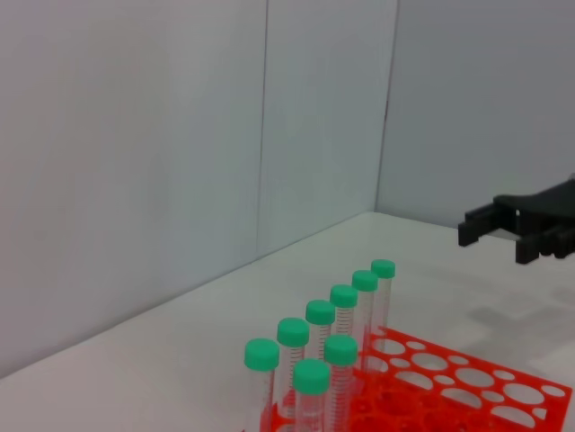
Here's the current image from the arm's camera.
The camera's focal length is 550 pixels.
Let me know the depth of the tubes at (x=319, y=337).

38.3 cm

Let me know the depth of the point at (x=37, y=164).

47.2 cm

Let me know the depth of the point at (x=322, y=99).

81.9 cm

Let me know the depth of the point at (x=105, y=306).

57.1 cm

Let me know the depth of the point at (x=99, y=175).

52.6 cm

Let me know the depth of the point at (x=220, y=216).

68.8 cm

